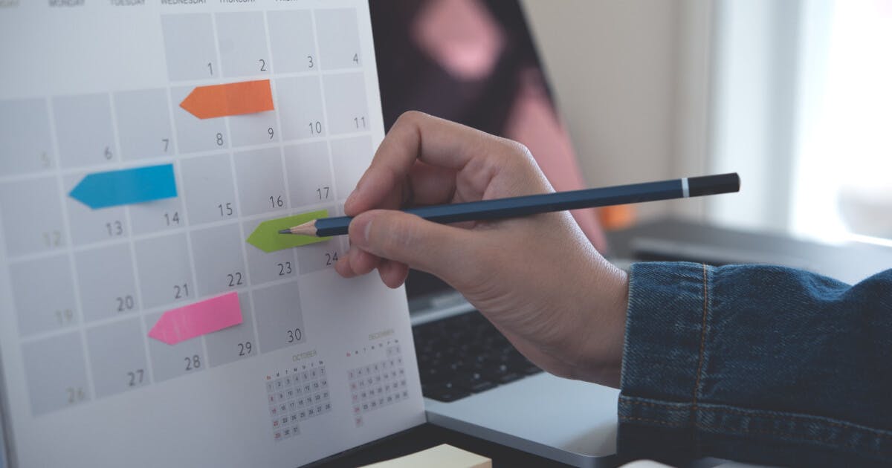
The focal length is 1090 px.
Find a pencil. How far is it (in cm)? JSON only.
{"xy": [543, 204], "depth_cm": 44.5}
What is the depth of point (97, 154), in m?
0.414
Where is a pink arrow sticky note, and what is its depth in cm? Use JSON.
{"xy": [198, 319], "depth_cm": 43.4}
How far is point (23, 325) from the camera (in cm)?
39.9
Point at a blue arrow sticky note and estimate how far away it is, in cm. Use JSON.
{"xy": [125, 186], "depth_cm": 41.9}
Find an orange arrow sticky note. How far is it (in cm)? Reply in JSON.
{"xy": [229, 99], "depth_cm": 44.2}
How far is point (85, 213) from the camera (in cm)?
41.2
